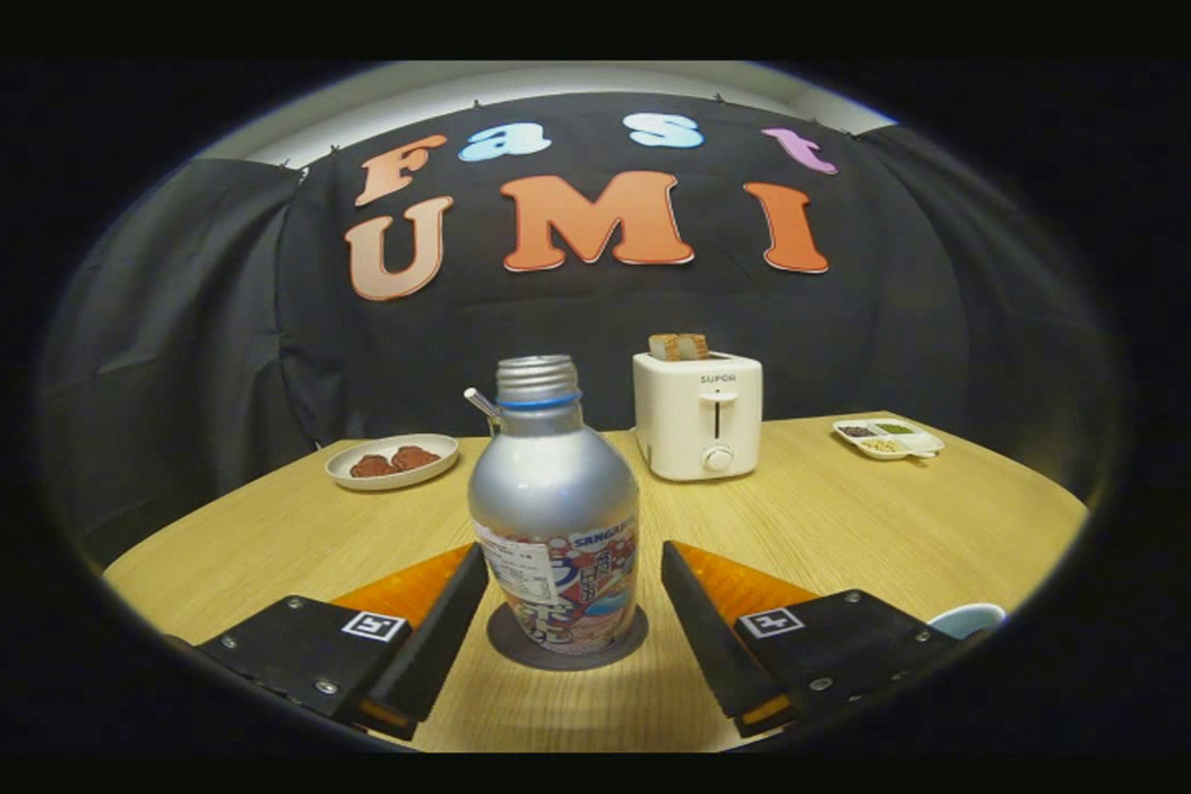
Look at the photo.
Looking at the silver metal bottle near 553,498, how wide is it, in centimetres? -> Maybe 6.6 centimetres.
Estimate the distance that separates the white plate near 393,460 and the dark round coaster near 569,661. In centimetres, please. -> The distance is about 47.0 centimetres.
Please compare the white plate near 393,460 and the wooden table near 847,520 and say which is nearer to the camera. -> The wooden table is closest.
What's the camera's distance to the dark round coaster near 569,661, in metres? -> Roughly 0.162 metres.
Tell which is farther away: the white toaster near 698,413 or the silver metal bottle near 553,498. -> Looks like the white toaster.
